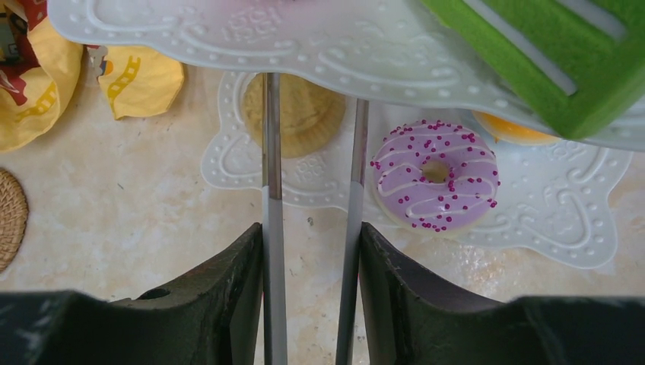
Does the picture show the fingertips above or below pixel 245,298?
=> above
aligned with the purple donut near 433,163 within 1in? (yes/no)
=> no
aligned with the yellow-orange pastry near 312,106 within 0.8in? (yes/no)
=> yes
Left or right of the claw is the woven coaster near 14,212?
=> left
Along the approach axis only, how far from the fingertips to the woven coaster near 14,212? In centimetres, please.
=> approximately 7.6cm
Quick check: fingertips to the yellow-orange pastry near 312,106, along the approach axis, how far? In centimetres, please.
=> approximately 7.9cm
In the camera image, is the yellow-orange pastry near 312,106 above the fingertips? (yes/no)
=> yes
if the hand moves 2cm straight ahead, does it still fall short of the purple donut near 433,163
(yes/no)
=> yes
